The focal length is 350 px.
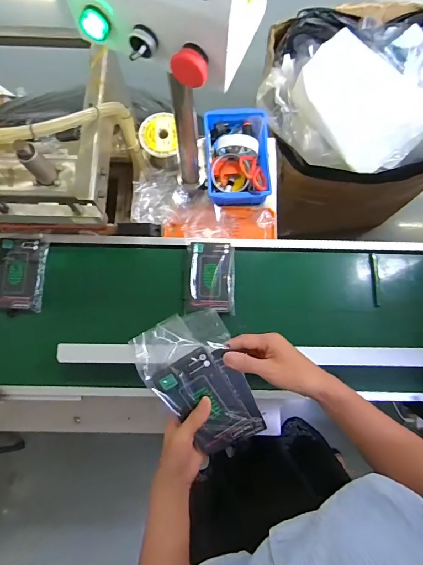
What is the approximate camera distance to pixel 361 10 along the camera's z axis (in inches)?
40.95

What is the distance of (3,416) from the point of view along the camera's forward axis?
2.244 feet

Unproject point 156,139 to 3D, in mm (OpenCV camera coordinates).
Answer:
(-113, -291, 723)

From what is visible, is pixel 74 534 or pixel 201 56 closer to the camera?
pixel 201 56

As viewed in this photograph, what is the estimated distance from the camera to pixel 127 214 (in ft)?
2.479

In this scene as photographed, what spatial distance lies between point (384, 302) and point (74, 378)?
571 millimetres

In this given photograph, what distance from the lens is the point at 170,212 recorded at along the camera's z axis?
761 mm

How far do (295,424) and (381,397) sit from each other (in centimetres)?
39.0

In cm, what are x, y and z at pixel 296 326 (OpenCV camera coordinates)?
(28.8, 14.9, 120.6)

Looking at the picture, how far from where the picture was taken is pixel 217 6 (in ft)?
1.009

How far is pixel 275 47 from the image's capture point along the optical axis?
101.2 centimetres

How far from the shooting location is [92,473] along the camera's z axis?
1.122m

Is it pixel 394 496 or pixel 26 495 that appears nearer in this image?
pixel 394 496

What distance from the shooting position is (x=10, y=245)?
0.656 meters

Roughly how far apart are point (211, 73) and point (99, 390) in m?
0.539

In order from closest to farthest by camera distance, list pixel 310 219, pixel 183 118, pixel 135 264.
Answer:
pixel 183 118 < pixel 135 264 < pixel 310 219

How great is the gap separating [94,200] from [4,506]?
1.298 meters

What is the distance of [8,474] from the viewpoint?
1.259 m

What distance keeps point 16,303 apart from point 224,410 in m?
0.422

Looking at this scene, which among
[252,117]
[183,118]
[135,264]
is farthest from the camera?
[252,117]

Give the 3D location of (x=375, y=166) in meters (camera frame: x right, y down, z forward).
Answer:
(0.437, -0.309, 0.946)

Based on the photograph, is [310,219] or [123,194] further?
[310,219]

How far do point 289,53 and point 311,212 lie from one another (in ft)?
2.218
